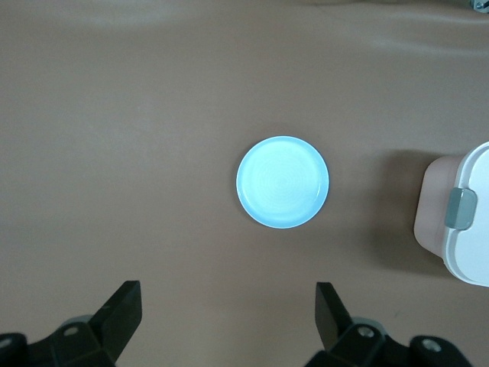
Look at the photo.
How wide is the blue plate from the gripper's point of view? I'd put it at 18.6 centimetres.
